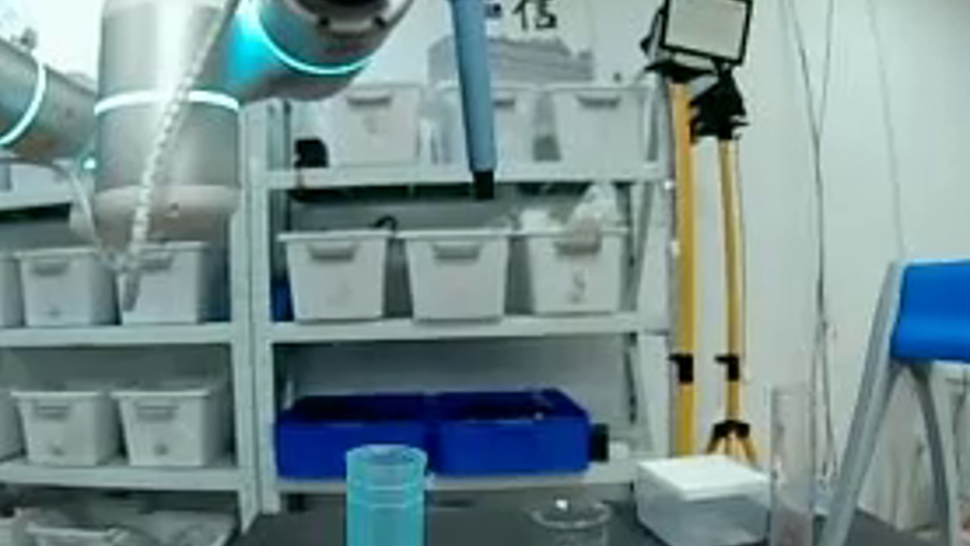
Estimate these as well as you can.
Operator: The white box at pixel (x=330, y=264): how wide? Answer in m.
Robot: 0.250 meters
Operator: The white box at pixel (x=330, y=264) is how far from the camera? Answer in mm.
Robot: 1933 millimeters
